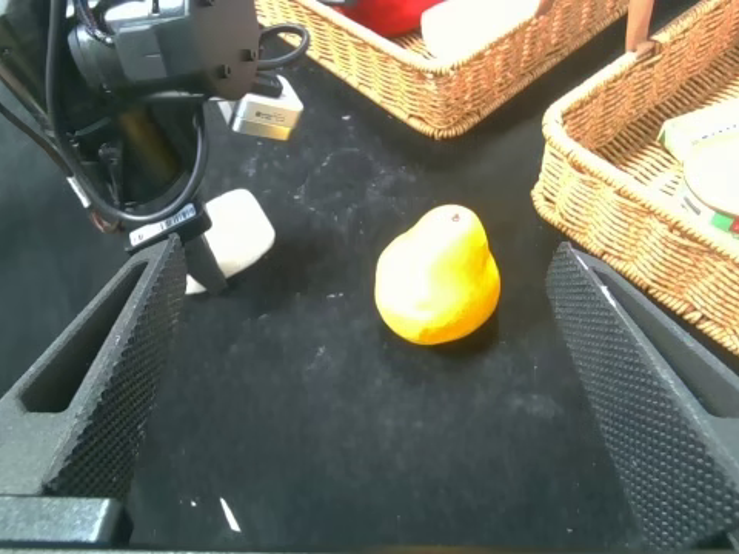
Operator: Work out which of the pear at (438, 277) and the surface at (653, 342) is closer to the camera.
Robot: surface at (653, 342)
